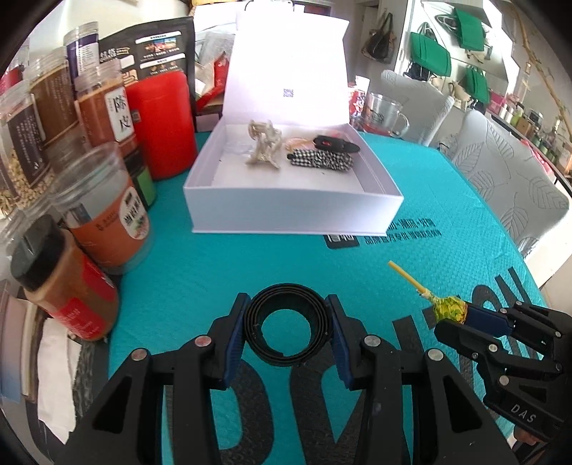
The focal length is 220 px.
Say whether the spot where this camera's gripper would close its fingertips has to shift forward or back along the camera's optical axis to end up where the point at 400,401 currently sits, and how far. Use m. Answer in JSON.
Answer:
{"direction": "back", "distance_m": 0.086}

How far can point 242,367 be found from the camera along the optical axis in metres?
0.141

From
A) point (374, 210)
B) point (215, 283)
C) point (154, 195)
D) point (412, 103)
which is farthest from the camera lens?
point (412, 103)

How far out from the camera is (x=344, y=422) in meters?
0.115

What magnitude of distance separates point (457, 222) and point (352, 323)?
32.2 centimetres

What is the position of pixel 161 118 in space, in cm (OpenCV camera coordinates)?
(-15.6, -15.5, 21.2)

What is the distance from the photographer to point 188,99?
238mm

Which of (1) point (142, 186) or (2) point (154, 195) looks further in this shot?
(2) point (154, 195)

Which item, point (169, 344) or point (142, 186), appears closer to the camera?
point (169, 344)

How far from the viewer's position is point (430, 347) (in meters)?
0.153

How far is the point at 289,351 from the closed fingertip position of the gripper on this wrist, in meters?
0.053

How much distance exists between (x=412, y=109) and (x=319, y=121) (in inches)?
25.51

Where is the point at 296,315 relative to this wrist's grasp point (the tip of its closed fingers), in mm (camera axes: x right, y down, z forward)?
(10, 25, 42)

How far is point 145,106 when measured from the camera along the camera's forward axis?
0.188 m

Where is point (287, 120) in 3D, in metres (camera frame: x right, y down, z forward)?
(0.004, -0.205, 0.329)

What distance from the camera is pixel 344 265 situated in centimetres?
20.8

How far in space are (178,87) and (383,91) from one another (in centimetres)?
96.1

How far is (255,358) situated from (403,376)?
11.4 centimetres

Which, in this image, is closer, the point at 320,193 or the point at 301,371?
the point at 301,371

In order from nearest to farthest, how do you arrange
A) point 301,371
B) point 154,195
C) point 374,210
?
point 301,371, point 374,210, point 154,195

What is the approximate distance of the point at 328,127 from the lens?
0.343m

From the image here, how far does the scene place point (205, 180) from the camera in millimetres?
240

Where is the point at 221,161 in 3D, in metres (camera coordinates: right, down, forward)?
(-0.095, -0.120, 0.306)

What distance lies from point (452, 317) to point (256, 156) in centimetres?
28.6

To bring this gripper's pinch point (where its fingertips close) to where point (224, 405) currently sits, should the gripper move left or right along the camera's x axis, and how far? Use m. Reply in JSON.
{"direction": "left", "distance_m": 0.042}

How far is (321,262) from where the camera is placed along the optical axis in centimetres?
20.8

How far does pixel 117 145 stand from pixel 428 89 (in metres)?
1.015
